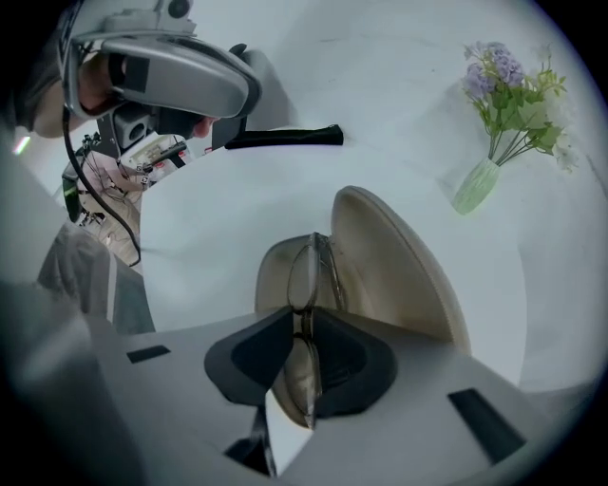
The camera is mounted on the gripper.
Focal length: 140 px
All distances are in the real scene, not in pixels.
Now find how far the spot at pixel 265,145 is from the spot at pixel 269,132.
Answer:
3.1 inches.
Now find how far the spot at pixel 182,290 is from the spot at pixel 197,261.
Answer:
1.6 inches.
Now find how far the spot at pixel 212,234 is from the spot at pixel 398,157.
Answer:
18.9 inches.
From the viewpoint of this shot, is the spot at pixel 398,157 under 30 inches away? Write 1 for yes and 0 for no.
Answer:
1
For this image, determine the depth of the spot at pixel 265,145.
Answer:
14.0 inches.
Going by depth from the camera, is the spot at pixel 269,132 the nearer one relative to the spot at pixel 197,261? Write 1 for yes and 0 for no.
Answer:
0
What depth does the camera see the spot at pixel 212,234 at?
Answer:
7.2 inches.
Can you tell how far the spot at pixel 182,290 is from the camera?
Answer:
5.5 inches.
